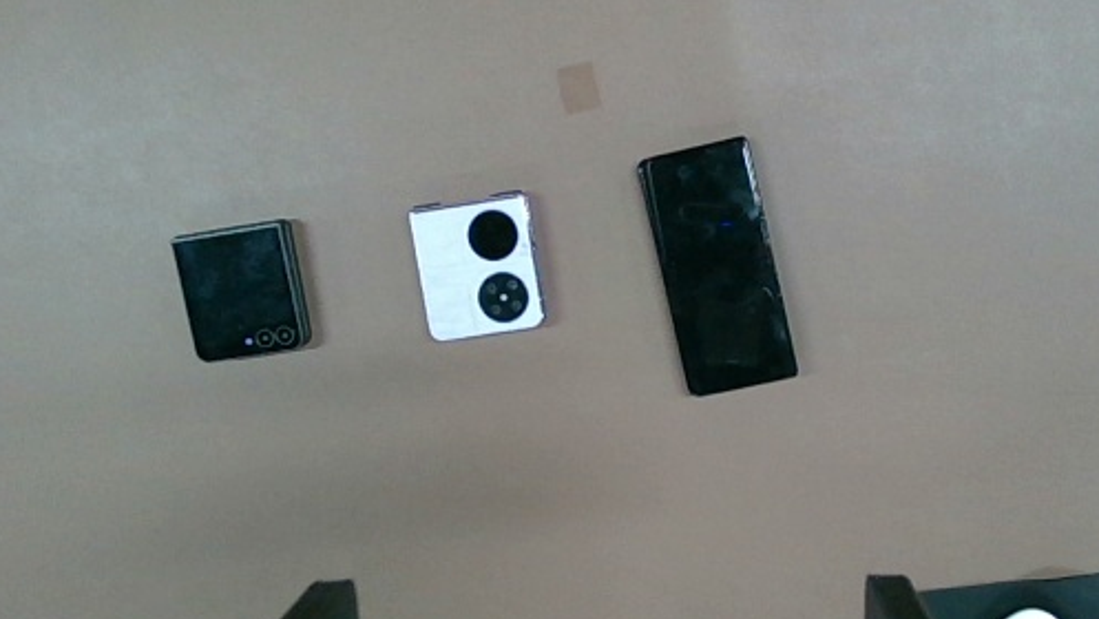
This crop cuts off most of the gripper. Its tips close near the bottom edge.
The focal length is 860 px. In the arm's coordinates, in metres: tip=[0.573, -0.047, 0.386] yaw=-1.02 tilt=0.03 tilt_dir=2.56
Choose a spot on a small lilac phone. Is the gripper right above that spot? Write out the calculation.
Small lilac phone: at (480, 270)
Going straight down, the gripper lands at: (668, 308)
Gap right in the image ≈ -0.117 m
Gap up in the image ≈ 0.027 m
Image right, in the arm's axes = (cos(yaw), sin(yaw)) = (cos(-1.02), sin(-1.02)) = (0.523, -0.852)
Image up, in the arm's axes = (-sin(yaw), cos(yaw)) = (0.852, 0.523)
Move = gap right × image right + gap up × image up = -0.117 × (0.523, -0.852) + 0.027 × (0.852, 0.523) = (-0.038, 0.114) m
Goal = tip + move = (0.573, -0.047) + (-0.038, 0.114) = (0.535, 0.067) m
Length of the move = √((-0.038)² + 0.114²) = 0.120 m
Lined up (within 0.02 m)? 0.120 ≥ 0.02, so no
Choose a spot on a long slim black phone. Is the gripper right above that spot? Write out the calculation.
Long slim black phone: at (717, 266)
Going straight down, the gripper lands at: (668, 308)
Gap right in the image ≈ 0.031 m
Gap up in the image ≈ 0.026 m
Image right, in the arm's axes = (cos(yaw), sin(yaw)) = (cos(-1.02), sin(-1.02)) = (0.523, -0.852)
Image up, in the arm's axes = (-sin(yaw), cos(yaw)) = (0.852, 0.523)
Move = gap right × image right + gap up × image up = 0.031 × (0.523, -0.852) + 0.026 × (0.852, 0.523) = (0.038, -0.013) m
Goal = tip + move = (0.573, -0.047) + (0.038, -0.013) = (0.611, -0.060) m
Length of the move = √(0.038² + (-0.013)²) = 0.040 m
Lined up (within 0.02 m)? 0.040 ≥ 0.02, so no
